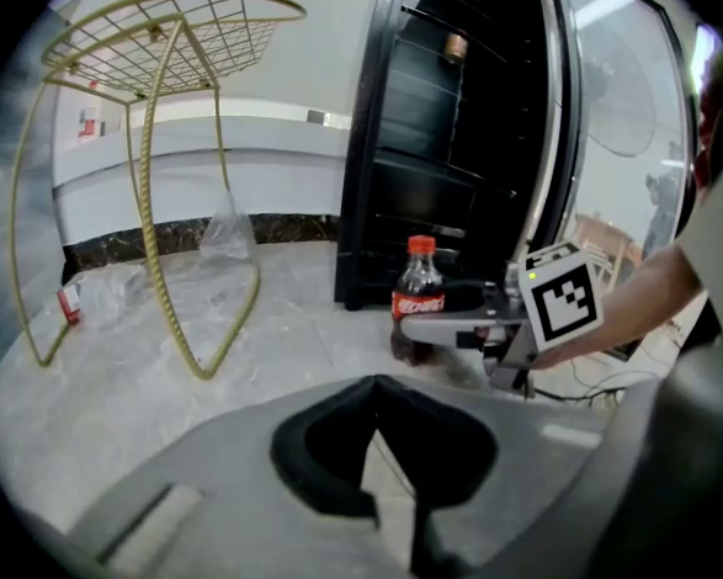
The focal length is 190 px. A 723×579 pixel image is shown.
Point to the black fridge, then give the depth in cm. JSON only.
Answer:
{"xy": [460, 133], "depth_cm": 40.7}

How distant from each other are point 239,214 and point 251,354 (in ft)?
1.351

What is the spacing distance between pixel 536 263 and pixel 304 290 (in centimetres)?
36.0

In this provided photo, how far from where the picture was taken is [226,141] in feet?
1.184

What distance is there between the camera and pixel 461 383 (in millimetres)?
213

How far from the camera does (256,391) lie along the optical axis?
17.6cm

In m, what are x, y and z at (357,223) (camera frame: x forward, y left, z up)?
(0.241, 0.005, 0.088)

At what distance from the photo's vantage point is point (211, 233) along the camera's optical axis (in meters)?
0.351

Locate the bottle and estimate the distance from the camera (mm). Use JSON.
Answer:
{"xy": [419, 306], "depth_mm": 189}

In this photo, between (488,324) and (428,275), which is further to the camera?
(428,275)

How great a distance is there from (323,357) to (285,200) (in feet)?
1.702

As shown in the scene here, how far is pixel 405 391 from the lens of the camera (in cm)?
8.4

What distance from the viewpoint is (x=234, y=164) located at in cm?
41.7

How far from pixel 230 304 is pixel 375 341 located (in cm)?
25.6

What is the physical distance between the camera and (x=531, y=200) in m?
0.258

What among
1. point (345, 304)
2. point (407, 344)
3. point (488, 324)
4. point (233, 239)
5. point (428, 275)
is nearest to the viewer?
point (488, 324)

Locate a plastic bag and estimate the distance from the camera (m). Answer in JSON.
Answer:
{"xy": [227, 237], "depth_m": 0.391}

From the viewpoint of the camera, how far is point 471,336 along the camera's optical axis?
0.493 feet

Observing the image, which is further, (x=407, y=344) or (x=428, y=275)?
(x=407, y=344)

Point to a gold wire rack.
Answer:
(153, 72)

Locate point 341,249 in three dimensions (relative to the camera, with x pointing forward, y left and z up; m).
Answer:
(0.257, 0.028, 0.056)
